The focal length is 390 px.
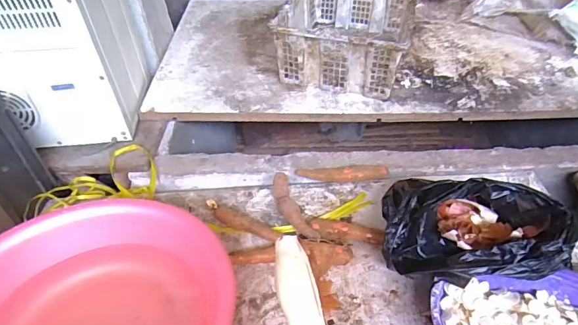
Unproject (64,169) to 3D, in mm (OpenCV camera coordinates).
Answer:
(-483, 17, 890)

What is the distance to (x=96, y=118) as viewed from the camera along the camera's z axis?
894 millimetres

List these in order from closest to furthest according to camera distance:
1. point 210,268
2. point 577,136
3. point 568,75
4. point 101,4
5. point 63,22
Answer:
point 210,268 < point 63,22 < point 101,4 < point 568,75 < point 577,136

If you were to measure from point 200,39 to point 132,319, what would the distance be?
3.051 ft

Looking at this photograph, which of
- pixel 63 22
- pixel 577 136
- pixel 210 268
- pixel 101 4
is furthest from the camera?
pixel 577 136

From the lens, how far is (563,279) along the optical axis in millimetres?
583

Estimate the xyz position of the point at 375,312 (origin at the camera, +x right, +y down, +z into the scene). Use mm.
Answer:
(144, 247, 621)

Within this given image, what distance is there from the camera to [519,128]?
59.91 inches

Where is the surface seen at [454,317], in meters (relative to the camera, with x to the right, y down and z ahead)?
(0.251, 0.235, 0.564)

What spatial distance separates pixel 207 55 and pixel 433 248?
87.8 centimetres

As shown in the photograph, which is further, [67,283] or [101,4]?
[101,4]

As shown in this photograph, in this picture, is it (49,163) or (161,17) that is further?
(161,17)

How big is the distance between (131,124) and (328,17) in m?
0.769

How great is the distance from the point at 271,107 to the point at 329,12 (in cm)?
54.3

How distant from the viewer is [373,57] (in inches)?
37.54

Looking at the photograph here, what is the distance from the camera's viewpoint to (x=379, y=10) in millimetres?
1306

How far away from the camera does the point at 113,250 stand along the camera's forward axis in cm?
67.7

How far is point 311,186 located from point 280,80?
37.4cm

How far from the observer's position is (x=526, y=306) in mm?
567

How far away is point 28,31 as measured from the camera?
30.26 inches

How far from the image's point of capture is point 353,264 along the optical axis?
0.695 metres

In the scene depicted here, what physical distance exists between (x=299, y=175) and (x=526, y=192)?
0.441 metres

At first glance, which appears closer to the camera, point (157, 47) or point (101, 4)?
point (101, 4)
